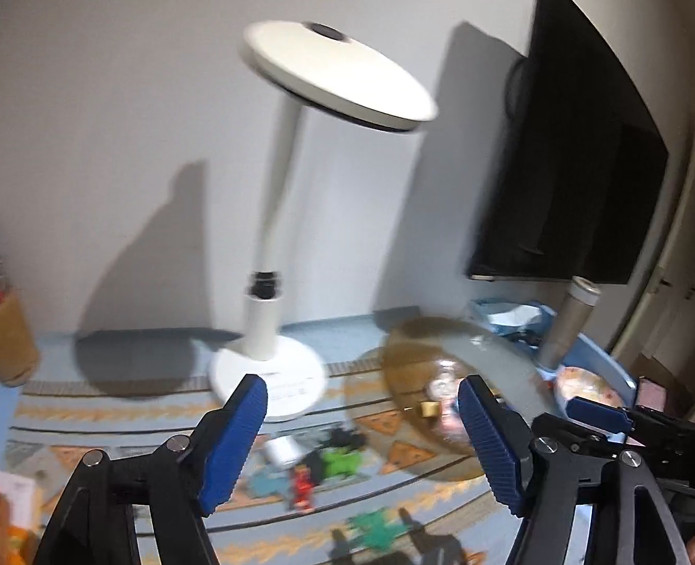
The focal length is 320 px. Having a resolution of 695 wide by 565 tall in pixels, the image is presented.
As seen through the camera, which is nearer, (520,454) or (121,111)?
(520,454)

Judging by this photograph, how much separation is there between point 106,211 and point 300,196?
26.6cm

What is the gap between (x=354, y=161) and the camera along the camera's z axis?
1.398 ft

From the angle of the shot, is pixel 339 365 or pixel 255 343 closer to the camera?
pixel 255 343

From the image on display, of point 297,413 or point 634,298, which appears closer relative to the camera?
point 297,413

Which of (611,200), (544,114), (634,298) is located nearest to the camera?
(544,114)

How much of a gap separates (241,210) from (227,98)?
0.485 ft

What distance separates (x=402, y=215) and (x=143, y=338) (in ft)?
1.475

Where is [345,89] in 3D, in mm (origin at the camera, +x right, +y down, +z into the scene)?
(-2, -116, 169)

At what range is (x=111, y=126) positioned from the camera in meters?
0.274

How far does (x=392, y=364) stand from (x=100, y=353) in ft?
1.456

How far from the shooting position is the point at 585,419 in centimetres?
18.0

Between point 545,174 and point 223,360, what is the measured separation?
56.7cm

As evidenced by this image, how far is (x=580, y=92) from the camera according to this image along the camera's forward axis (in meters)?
0.372

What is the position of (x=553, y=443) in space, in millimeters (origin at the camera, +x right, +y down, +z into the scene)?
(55, 43, 65)

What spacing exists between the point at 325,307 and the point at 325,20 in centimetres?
43.8

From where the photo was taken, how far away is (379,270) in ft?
1.769

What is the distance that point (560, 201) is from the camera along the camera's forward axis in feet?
1.562

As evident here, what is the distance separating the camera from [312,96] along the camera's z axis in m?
0.163

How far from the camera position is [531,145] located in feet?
1.282

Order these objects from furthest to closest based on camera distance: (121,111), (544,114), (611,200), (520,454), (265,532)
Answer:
1. (611,200)
2. (544,114)
3. (121,111)
4. (265,532)
5. (520,454)

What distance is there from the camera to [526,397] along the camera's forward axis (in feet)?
1.402

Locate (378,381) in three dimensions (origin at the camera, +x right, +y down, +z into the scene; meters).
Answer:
(0.046, 0.148, 0.466)
